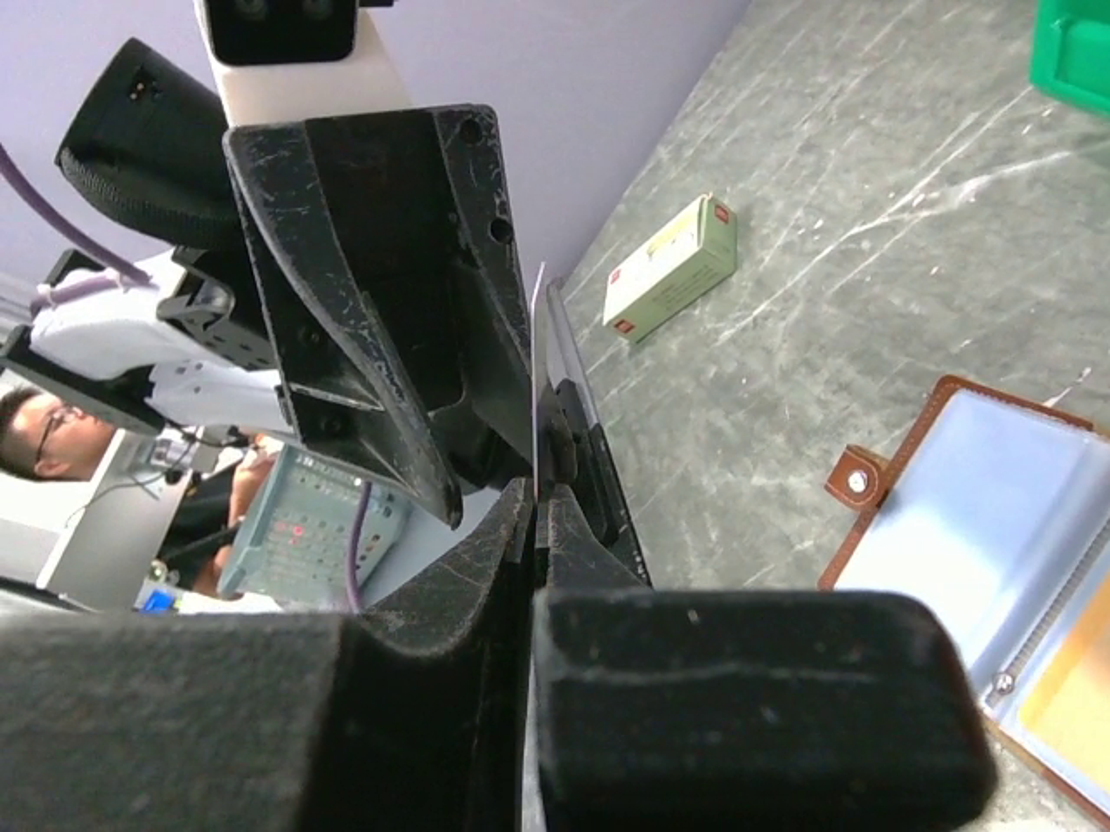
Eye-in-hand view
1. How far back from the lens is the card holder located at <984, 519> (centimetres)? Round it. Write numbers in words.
twenty-three centimetres
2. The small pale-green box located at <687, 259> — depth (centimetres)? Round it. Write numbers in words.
forty-six centimetres
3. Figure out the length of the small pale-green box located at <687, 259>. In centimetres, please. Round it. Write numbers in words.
twelve centimetres
